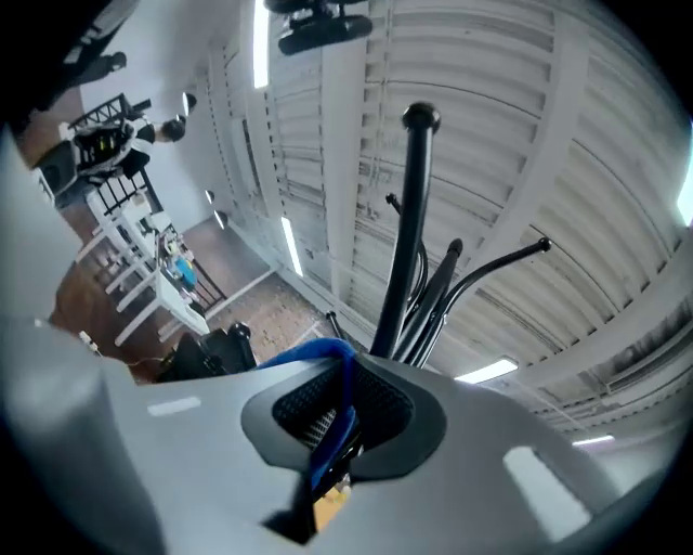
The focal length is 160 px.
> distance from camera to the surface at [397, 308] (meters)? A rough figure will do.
0.10 m.
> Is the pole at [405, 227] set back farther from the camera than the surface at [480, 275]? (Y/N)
N.
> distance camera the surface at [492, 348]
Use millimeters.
1727 mm.
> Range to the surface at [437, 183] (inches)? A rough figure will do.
48 in.
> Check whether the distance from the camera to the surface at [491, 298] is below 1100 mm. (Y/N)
N.
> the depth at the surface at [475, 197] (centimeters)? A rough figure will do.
108 cm.
